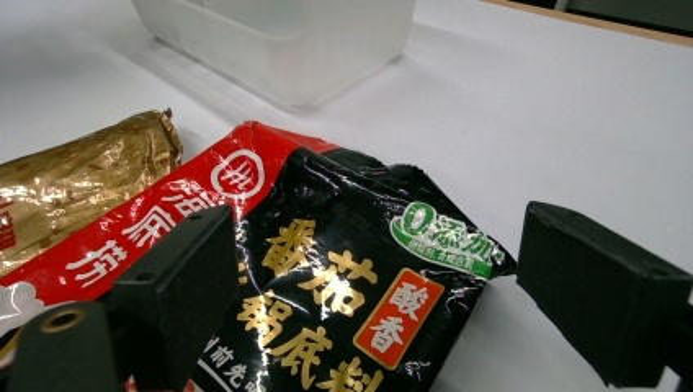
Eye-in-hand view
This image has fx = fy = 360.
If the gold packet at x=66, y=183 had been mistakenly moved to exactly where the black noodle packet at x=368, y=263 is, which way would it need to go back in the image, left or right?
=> Left.
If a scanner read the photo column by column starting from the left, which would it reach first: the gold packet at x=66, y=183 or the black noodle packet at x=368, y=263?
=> The gold packet.
